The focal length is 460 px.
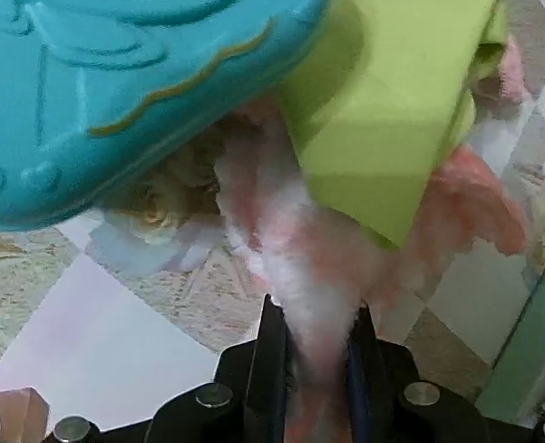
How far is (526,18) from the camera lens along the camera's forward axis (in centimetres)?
21.6

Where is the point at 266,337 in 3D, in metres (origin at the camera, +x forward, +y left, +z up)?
(0.095, 0.001, -0.025)

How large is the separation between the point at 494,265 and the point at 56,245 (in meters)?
0.191

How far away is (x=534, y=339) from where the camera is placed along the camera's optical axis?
7.65 inches

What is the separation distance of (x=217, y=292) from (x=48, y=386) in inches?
2.63

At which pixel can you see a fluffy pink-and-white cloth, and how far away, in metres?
(312, 246), 0.101 metres

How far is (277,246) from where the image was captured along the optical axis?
4.04 inches

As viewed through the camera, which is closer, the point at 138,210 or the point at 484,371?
the point at 138,210

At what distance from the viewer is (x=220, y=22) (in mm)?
62

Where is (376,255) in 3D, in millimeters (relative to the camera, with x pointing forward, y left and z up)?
(108, -25, -8)

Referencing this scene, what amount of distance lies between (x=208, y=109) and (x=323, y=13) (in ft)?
0.085

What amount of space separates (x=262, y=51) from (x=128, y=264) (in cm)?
9.5

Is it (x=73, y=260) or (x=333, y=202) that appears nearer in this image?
(x=333, y=202)

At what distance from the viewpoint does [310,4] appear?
69mm

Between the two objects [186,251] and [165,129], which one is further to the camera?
[186,251]

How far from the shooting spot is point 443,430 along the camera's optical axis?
0.066 meters

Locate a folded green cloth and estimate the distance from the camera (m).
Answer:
(386, 67), 0.097 m

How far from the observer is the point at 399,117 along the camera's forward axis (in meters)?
0.093

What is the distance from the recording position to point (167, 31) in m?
0.059
